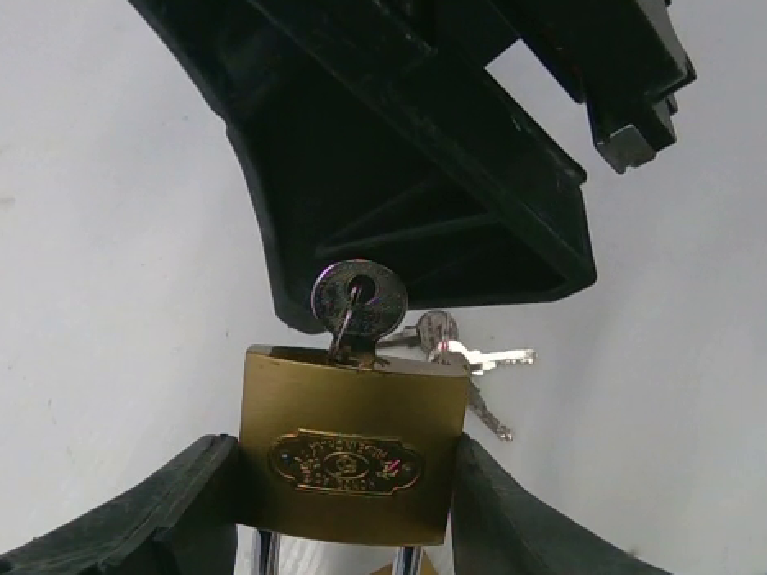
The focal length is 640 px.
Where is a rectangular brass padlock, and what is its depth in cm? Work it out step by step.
Location: (349, 446)
Opposite edges: (240, 436), (454, 459)
Apparent size = √((454 − 240)² + (459 − 436)²) = 215 px
True size ≈ 4.6 cm
Depth = focal length × true size / apparent size = 640 × 4.6 / 215 = 13.7 cm
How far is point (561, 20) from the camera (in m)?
0.087
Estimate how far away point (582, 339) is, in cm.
26.2
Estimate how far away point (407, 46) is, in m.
0.083
